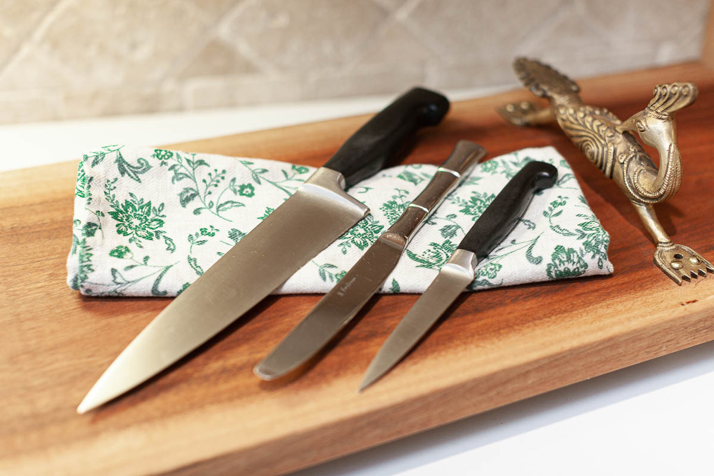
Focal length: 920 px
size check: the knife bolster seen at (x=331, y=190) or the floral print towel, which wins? floral print towel
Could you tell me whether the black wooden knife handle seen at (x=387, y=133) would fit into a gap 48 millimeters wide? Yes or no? Yes
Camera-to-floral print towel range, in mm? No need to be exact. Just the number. 601
